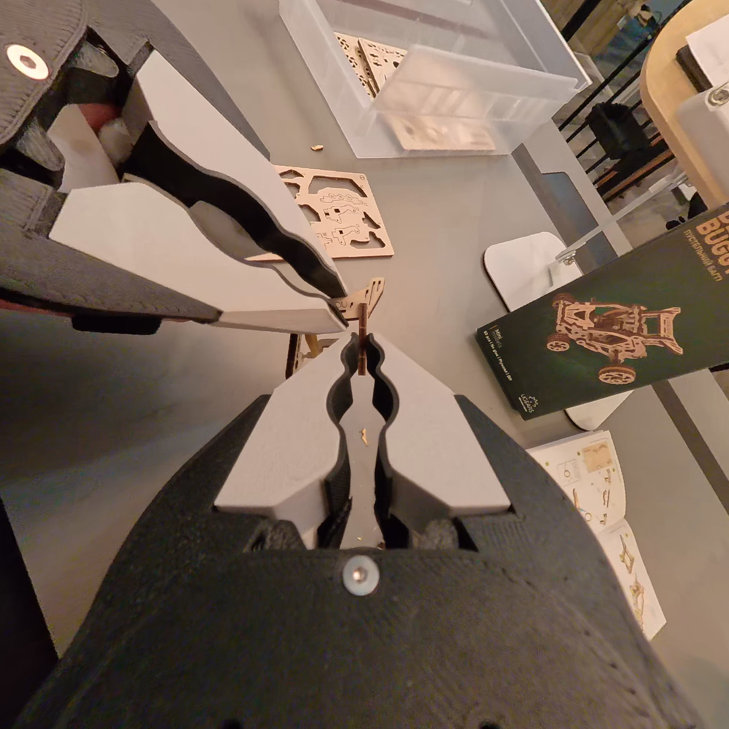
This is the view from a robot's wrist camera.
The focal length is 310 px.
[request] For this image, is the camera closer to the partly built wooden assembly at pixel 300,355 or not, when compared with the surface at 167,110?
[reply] no
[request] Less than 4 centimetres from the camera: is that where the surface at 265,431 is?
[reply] no
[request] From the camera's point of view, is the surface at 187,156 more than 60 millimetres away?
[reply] yes
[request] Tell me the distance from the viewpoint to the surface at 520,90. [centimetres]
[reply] 30.7 centimetres
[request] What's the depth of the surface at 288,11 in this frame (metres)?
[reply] 0.290 metres
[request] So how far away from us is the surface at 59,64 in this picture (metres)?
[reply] 0.069 metres
